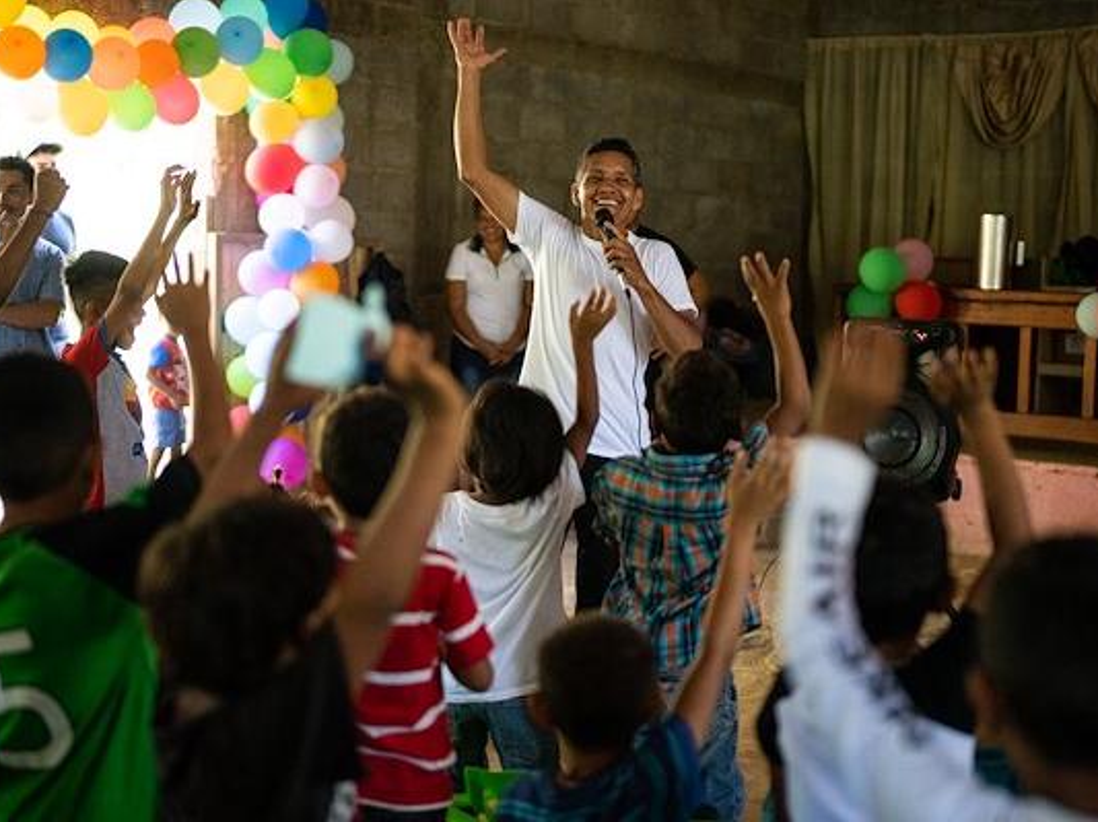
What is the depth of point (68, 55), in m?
4.336
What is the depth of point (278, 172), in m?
5.363
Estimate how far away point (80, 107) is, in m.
4.477
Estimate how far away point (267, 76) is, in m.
5.025
